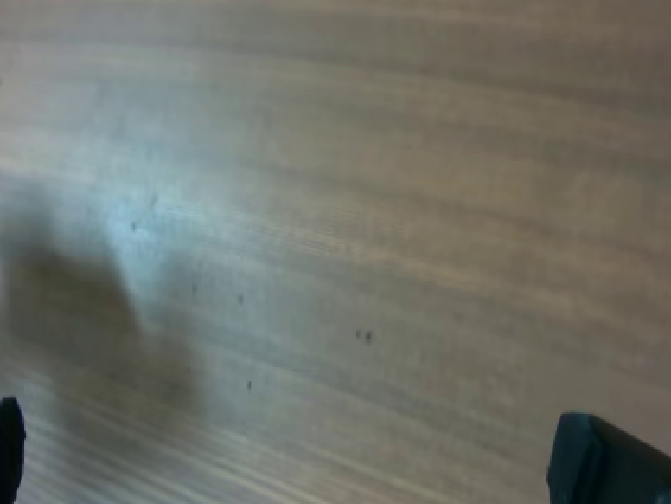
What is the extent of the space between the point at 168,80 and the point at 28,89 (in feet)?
0.482

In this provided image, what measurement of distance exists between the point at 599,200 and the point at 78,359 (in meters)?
0.365

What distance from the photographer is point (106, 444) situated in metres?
0.363

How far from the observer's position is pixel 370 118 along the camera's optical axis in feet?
1.364

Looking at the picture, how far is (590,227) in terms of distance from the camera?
1.172 ft

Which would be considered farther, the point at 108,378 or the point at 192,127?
the point at 192,127

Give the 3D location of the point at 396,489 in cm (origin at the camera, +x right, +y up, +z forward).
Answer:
(3.4, -13.4, 32.3)

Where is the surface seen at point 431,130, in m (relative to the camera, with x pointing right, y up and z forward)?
(0.067, 0.086, 0.403)

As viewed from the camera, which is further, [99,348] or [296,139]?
[296,139]

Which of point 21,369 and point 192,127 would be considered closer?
point 21,369

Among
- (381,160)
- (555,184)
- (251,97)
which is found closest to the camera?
(555,184)

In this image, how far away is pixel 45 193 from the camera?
1.472ft

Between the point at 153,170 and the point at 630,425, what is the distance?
1.190ft

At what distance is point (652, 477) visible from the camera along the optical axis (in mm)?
77

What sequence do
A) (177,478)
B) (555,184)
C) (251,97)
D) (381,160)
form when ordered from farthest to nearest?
1. (251,97)
2. (381,160)
3. (555,184)
4. (177,478)

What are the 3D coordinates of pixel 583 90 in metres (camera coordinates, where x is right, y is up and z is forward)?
(0.169, 0.110, 0.392)

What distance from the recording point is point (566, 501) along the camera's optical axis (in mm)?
99

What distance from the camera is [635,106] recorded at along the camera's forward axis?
381 mm

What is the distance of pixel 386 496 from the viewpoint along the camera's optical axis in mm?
323

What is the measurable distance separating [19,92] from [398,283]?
0.399 meters

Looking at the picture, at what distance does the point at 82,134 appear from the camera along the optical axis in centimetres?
46.5

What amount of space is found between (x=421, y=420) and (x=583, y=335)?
10.6cm

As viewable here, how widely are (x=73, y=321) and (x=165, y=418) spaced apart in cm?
10.7
